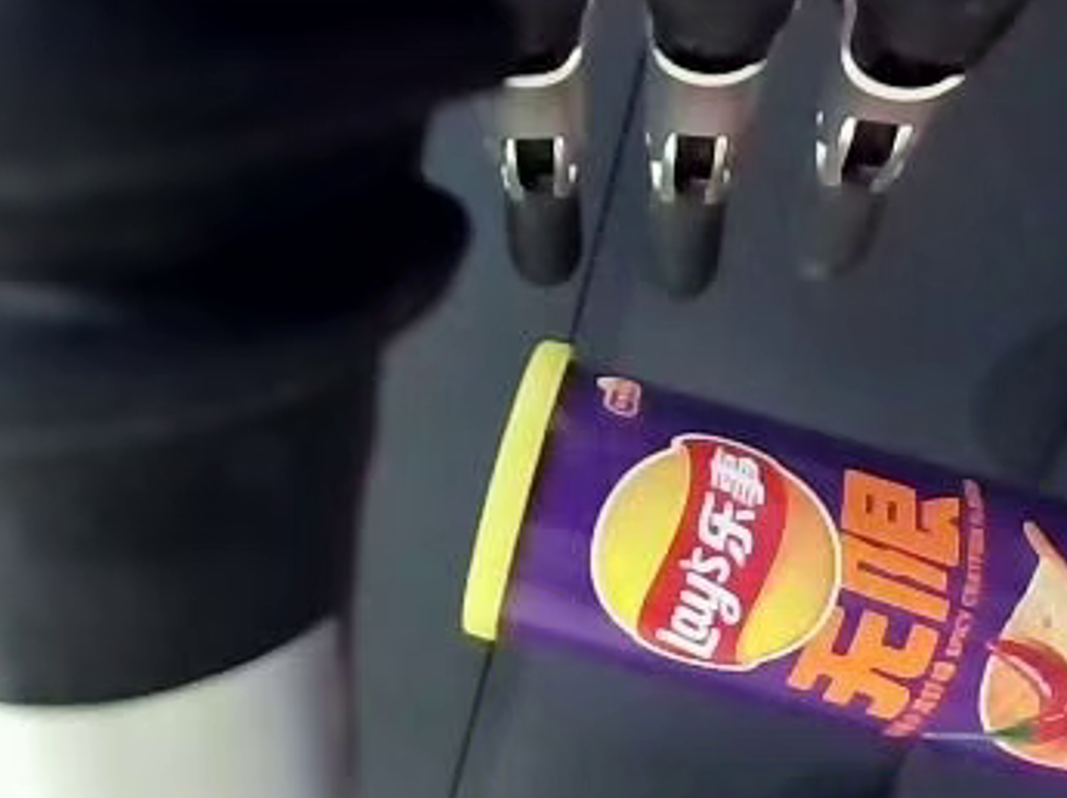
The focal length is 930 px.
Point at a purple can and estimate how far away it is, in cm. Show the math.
Location: (972, 647)
Opposite edges: (958, 744), (1024, 495)
Apparent span = sqrt((1024 - 958)^2 + (744 - 495)^2) = 258 px
True span ≈ 4.9 cm
Distance = focal length * true span / apparent span = 930 * 4.9 / 258 = 17.7 cm
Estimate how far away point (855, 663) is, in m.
0.170
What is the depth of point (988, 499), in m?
0.180
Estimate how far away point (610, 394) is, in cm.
17.7
